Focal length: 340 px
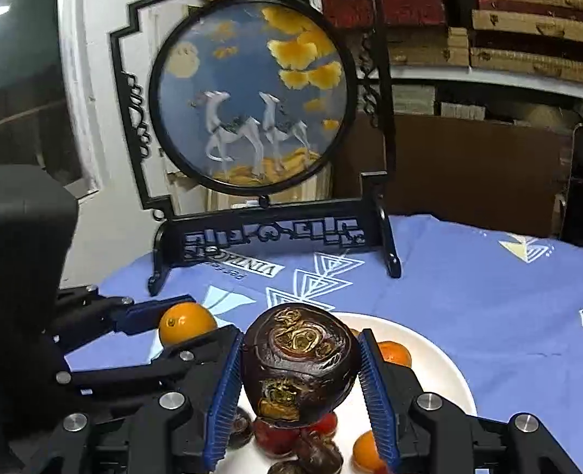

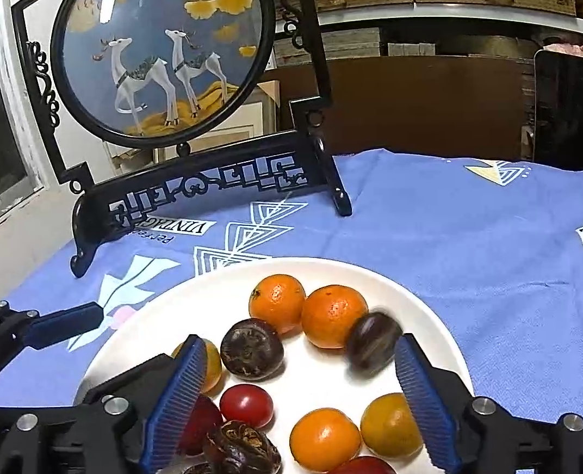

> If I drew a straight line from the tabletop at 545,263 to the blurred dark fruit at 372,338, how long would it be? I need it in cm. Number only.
19.4
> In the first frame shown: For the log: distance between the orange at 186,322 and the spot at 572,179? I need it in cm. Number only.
106.8
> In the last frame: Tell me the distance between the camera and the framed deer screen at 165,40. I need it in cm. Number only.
34.0
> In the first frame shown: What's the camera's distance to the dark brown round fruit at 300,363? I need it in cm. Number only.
9.8
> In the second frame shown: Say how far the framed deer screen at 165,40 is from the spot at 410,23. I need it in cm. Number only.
88.2
